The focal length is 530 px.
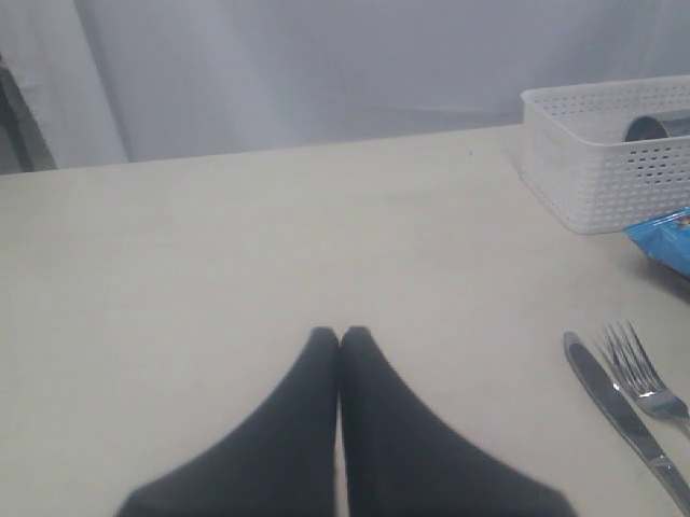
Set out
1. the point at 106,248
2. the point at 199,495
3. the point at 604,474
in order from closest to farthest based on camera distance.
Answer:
the point at 199,495, the point at 604,474, the point at 106,248

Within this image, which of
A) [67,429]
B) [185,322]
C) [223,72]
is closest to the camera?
[67,429]

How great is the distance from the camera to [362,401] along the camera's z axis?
84mm

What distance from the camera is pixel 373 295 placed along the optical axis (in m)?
0.42

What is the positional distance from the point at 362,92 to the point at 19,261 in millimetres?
496

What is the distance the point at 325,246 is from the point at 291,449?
423 mm

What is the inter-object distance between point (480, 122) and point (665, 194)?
15.85 inches

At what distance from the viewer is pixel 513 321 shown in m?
0.39

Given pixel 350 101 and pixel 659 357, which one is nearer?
pixel 659 357

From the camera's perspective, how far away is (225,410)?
34.0 centimetres

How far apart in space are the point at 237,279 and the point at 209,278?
26 millimetres

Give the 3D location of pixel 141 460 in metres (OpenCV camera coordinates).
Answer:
(-0.119, 0.134, 0.317)

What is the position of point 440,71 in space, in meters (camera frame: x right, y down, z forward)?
(0.143, -0.240, 0.783)

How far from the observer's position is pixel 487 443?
1.014 feet

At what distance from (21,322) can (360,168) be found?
0.38 meters

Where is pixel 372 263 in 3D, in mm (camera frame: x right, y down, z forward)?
(26, 25, 462)

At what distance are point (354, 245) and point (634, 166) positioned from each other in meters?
0.24

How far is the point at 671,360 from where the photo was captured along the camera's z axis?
347mm

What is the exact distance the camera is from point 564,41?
768 mm

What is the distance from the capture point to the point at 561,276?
0.43 meters

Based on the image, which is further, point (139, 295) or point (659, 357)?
point (139, 295)

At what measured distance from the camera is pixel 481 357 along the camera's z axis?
0.36 m

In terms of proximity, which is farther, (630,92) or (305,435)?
(630,92)
